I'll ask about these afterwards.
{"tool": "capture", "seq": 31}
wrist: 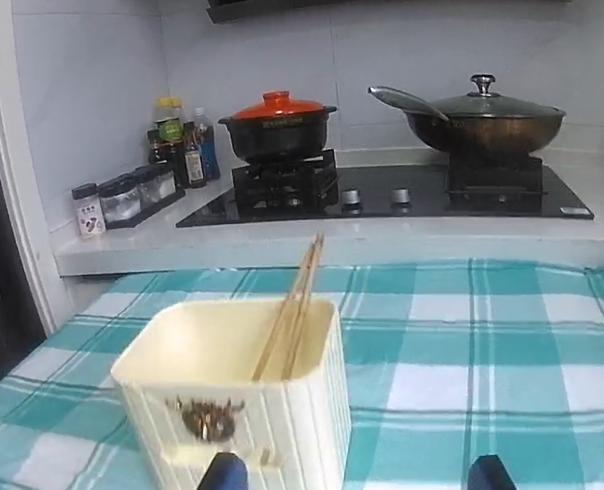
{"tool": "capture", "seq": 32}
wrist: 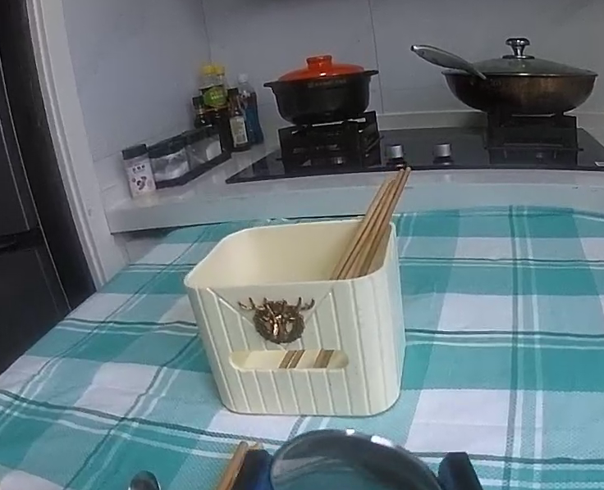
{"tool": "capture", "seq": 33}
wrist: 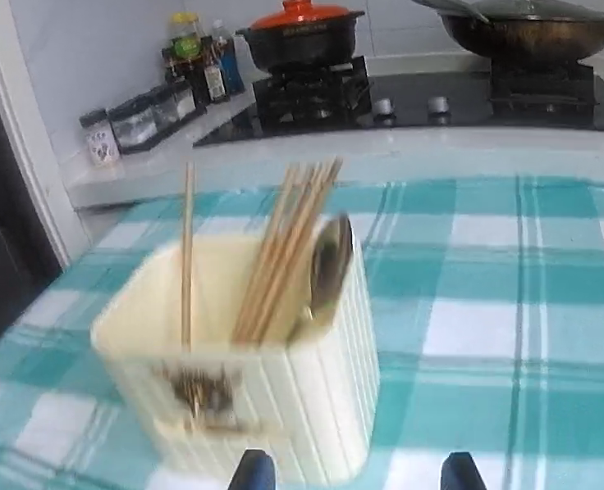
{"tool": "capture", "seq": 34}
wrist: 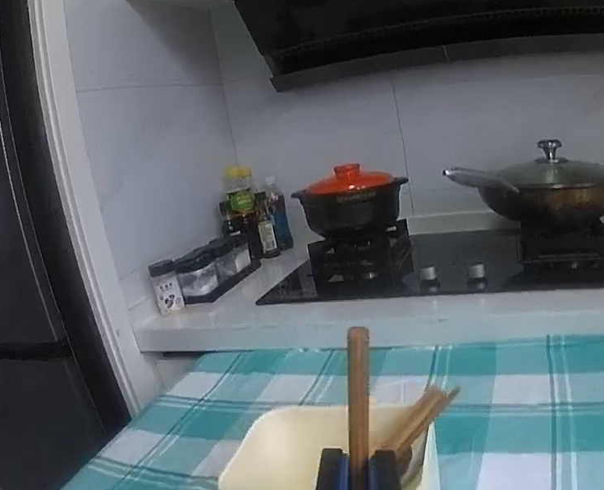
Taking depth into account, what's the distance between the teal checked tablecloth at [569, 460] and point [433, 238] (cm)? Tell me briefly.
Best guess: 77.8 cm.
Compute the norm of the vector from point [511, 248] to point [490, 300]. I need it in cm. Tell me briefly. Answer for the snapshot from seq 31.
Estimated: 11.7 cm.
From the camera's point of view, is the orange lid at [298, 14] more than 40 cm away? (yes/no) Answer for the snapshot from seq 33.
yes
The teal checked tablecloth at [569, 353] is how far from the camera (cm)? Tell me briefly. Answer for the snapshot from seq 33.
About 35.6 cm from the camera.
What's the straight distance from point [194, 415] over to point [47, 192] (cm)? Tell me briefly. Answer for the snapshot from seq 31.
approx 77.5 cm
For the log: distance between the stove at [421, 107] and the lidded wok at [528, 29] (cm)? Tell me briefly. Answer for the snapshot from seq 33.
Close to 22.7 cm.
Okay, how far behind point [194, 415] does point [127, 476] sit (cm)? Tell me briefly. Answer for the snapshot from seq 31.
Depth difference is 8.0 cm.
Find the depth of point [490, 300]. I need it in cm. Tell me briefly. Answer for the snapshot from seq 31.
The depth is 62.6 cm.
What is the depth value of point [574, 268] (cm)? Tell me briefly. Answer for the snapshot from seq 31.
About 67.1 cm.
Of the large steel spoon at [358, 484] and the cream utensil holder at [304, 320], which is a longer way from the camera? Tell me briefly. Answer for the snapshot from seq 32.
I think the cream utensil holder.
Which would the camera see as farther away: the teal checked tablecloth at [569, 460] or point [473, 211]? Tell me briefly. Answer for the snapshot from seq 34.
Point [473, 211] is deeper.
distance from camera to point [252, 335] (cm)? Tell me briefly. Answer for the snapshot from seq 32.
Around 38.1 cm.
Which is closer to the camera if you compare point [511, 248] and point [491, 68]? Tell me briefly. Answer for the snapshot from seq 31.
The nearer one is point [511, 248].
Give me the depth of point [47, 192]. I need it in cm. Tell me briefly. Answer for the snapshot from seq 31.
Its depth is about 92.0 cm.
